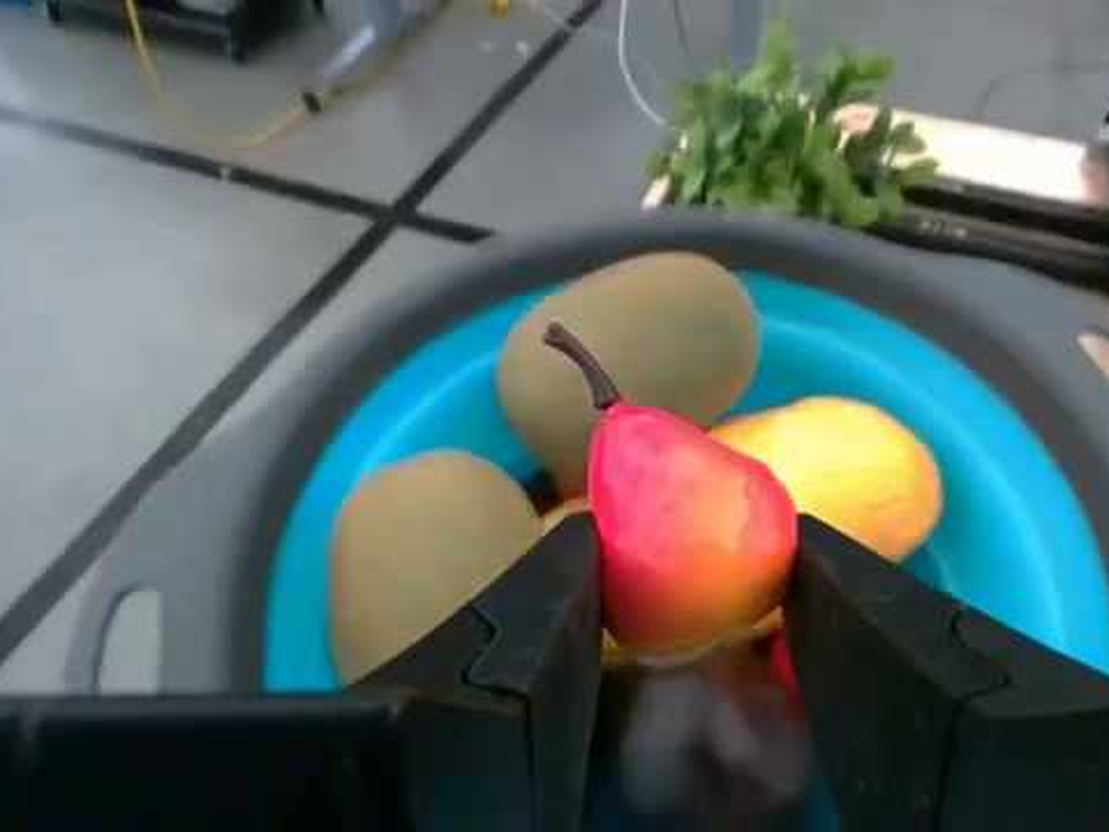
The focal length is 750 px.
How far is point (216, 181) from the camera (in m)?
2.046
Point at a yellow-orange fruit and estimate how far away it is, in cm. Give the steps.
Location: (837, 474)
Edge pixels: (753, 413), (938, 512)
Apparent span = sqrt((938 - 753)**2 + (512 - 413)**2) = 210 px
Real span ~ 5.3 cm
Depth = focal length * real span / apparent span = 750 * 5.3 / 210 = 18.9 cm
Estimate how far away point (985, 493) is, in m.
0.188
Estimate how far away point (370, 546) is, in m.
0.160
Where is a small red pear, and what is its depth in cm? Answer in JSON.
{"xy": [682, 530], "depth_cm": 9.2}
